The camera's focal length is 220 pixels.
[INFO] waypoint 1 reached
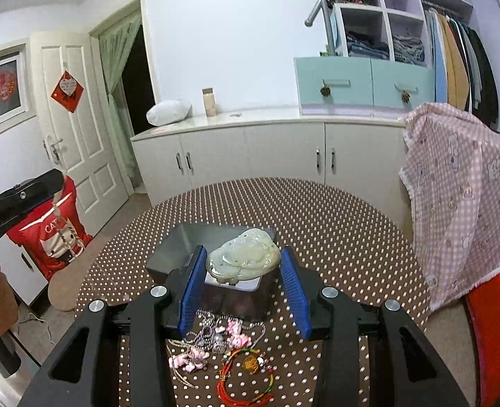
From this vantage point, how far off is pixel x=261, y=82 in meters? 1.247
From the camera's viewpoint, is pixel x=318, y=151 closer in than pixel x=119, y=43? Yep
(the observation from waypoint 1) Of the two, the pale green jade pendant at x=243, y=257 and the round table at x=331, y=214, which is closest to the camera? pale green jade pendant
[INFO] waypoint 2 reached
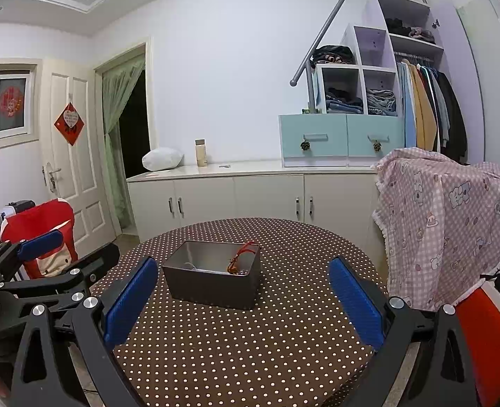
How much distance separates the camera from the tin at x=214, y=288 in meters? 0.293
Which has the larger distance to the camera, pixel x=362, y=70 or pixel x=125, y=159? pixel x=125, y=159
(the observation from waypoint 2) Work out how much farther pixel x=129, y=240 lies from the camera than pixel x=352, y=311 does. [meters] 1.985
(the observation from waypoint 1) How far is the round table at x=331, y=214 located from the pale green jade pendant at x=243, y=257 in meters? 0.303
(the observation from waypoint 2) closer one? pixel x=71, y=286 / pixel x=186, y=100 pixel x=71, y=286
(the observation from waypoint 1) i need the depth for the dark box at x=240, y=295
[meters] 0.196
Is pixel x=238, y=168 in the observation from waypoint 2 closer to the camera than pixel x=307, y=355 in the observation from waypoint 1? Nope
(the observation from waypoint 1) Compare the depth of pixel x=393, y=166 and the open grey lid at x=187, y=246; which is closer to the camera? open grey lid at x=187, y=246
